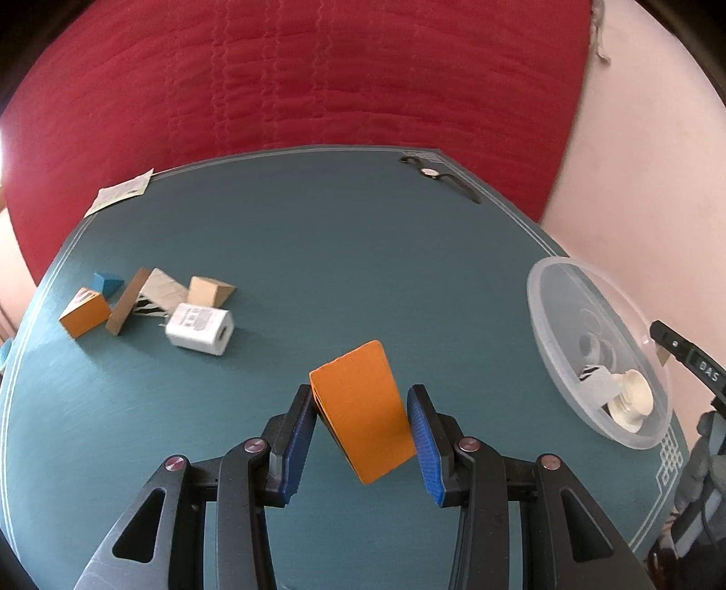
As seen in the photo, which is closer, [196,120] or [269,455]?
[269,455]

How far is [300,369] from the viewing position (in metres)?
0.178

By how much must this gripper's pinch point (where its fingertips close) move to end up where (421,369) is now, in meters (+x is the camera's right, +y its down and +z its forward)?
(0.039, 0.000, 0.058)

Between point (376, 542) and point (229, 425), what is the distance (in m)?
0.108

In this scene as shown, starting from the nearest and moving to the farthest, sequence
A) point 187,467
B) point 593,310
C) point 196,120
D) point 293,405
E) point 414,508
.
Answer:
point 187,467, point 293,405, point 414,508, point 593,310, point 196,120

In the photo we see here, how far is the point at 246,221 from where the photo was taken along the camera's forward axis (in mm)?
284

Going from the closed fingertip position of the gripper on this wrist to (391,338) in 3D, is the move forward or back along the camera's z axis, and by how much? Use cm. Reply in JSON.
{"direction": "forward", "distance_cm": 7.2}

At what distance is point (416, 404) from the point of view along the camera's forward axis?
0.104 meters

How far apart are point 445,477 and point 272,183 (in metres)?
0.401

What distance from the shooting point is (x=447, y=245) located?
0.293 meters

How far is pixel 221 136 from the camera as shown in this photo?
0.412m

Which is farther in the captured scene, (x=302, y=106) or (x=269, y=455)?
(x=302, y=106)

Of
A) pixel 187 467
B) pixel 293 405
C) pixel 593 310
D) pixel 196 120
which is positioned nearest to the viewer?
pixel 187 467

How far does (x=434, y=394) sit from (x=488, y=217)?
0.298 meters

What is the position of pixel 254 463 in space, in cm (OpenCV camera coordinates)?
(-3.2, 4.2, 6.8)

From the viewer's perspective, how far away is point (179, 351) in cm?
17.2

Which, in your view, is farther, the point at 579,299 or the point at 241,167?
the point at 241,167

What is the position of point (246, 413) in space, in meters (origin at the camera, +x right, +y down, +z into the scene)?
(-0.072, 0.058, 0.153)

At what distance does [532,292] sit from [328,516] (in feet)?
0.725

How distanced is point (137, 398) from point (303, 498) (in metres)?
0.133

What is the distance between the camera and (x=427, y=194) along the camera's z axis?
0.371 meters

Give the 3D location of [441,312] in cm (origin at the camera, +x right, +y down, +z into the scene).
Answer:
(6.4, -0.6, 22.6)

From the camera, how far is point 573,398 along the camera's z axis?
148mm

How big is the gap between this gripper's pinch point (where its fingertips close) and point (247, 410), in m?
0.079

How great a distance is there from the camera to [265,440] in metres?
0.079

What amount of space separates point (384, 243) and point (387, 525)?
24.7 centimetres

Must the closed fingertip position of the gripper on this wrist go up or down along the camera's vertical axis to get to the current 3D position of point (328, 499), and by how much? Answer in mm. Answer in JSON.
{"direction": "down", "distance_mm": 62}
